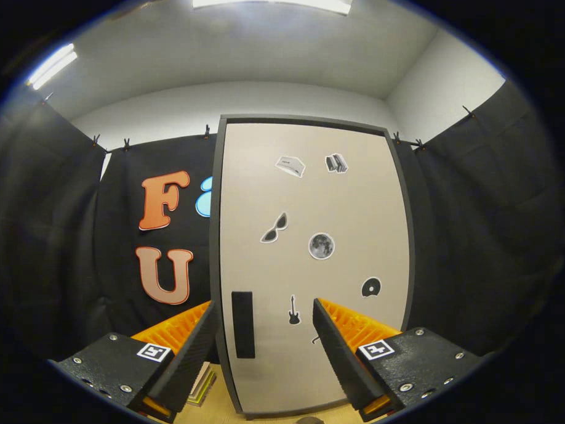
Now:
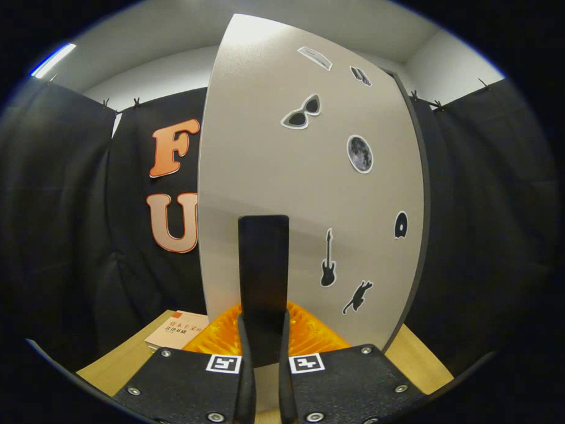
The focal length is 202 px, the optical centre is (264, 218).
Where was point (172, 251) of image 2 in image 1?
[163, 302]
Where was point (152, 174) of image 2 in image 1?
[141, 226]
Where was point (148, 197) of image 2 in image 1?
[137, 249]
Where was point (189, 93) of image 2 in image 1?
[178, 141]
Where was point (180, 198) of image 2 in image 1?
[171, 254]
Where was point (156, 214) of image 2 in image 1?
[146, 266]
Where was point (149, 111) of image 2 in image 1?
[139, 155]
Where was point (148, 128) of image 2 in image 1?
[137, 175]
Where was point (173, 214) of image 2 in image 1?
[164, 268]
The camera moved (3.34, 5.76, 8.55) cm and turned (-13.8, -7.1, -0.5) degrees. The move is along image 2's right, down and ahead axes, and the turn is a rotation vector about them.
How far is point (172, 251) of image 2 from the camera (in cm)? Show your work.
Match in image 1: (163, 302)
Lens distortion: too large to triangulate
Depth by eye ≈ 79.9 cm
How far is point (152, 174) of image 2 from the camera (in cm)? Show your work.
Match in image 1: (141, 226)
Lens distortion: too large to triangulate
Depth by eye ≈ 81.1 cm
